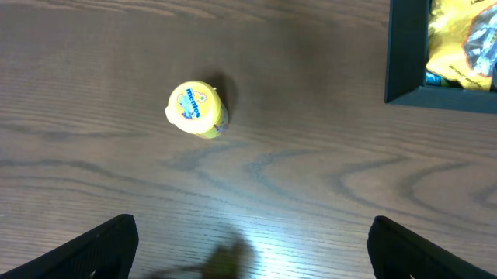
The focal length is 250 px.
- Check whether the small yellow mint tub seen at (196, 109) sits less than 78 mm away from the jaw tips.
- No
